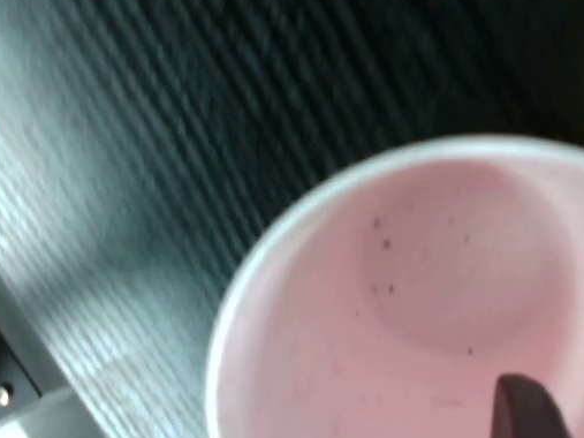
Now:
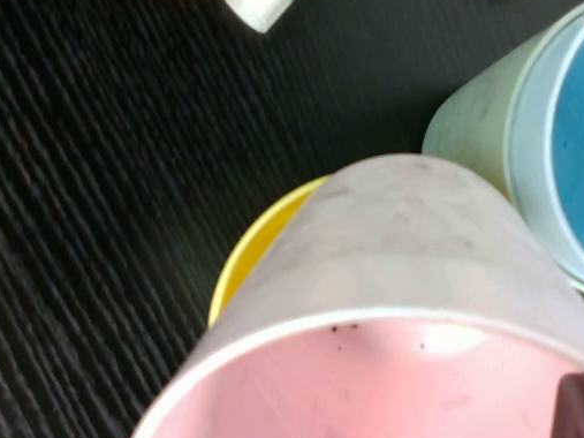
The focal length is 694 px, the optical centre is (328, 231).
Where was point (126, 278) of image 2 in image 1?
[550, 29]
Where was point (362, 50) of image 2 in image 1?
out of view
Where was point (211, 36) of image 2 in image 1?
out of view
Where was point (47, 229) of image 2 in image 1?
out of view
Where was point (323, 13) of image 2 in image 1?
out of view
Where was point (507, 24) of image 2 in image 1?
out of view
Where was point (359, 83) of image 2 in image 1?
out of view
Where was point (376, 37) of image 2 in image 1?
out of view
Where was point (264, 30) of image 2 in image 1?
out of view
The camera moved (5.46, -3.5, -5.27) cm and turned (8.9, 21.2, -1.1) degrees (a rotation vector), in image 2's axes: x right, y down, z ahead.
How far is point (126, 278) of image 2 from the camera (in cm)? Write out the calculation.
In image 1: (550, 29)
Lens distortion: small
Corrected for the turn = (550, 29) rotated by (-8.9, -21.2, 1.1) degrees = (285, 151)
Parallax in x = 285 - 126 = 159 px
Pixels from centre = 285 - 328 = -43 px
Depth = (focal length × move right - pixels from centre × move ahead) / parallax = (694 × 5.46 - (-43) × (-5.27)) / 159 = (3789.24 - 226.61) / 159 = 3562.63 / 159 = 22.4 cm
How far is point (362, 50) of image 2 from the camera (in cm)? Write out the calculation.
In image 1: out of view, so can't triangulate
Depth ≈ 24.0 cm
